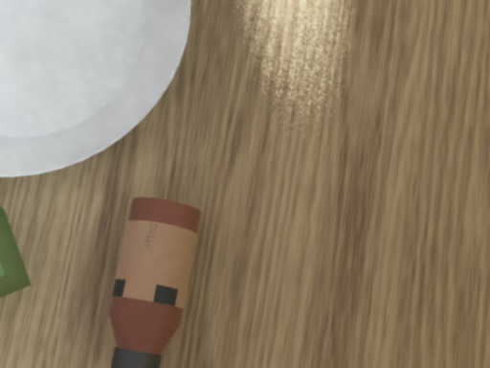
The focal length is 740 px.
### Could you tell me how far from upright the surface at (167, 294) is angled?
54°.

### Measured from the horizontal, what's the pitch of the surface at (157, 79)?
38°.

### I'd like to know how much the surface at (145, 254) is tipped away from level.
9°.

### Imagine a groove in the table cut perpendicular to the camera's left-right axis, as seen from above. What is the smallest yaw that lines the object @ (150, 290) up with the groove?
9°.

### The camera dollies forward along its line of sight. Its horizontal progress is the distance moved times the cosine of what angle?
76°.

